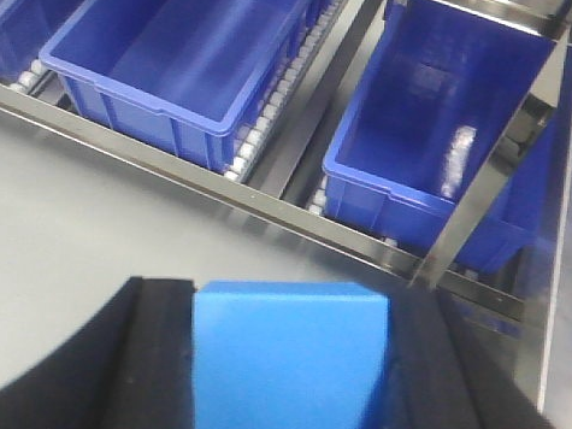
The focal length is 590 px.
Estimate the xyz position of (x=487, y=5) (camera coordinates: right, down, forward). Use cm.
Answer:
(21.4, -22.3, 64.2)

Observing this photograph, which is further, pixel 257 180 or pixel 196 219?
pixel 196 219

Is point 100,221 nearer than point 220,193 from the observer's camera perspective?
No

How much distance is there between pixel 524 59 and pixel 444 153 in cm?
23.0

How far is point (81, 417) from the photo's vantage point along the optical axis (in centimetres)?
7.3

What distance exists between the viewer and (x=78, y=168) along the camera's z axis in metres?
1.206

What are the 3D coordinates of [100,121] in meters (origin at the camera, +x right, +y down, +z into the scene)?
(-0.316, -0.160, 1.012)

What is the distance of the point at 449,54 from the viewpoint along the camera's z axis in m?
1.147

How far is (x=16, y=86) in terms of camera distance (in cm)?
105.7

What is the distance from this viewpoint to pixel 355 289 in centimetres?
10.9

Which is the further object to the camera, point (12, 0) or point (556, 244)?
point (12, 0)

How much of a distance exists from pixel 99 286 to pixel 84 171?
258mm

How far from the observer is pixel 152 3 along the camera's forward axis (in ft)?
3.650

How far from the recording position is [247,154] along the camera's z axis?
3.439 ft

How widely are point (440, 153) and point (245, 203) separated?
356 millimetres

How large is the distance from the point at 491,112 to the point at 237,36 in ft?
1.642

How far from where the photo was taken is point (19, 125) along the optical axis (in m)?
1.239

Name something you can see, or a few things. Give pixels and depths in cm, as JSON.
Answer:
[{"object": "blue block", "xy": [288, 382], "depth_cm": 10.9}]
